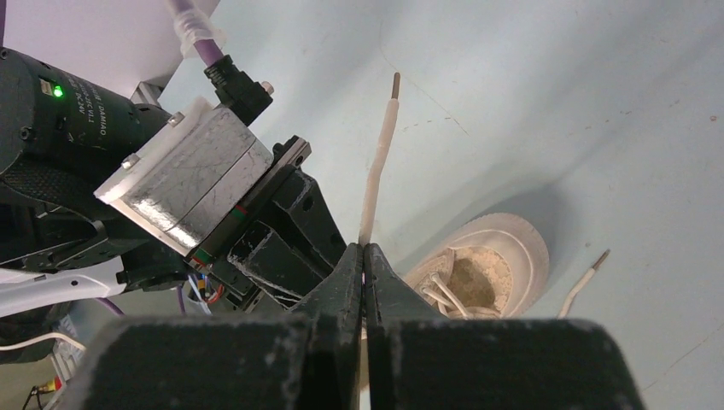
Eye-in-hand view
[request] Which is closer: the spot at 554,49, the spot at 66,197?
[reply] Looking at the spot at 554,49 and the spot at 66,197, what sits nearer the lens is the spot at 66,197.
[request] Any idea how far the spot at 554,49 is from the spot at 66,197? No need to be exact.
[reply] The distance of the spot at 554,49 from the spot at 66,197 is about 39 centimeters.
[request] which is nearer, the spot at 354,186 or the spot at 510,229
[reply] The nearer to the camera, of the spot at 354,186 and the spot at 510,229, is the spot at 510,229.
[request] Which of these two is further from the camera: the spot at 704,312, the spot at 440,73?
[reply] Between the spot at 440,73 and the spot at 704,312, the one that lies farther from the camera is the spot at 440,73.
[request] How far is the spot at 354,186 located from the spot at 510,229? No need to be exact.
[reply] The spot at 510,229 lies at a distance from the spot at 354,186 of about 19 centimeters.
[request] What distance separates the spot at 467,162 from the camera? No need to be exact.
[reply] The spot at 467,162 sits 38 centimeters from the camera.
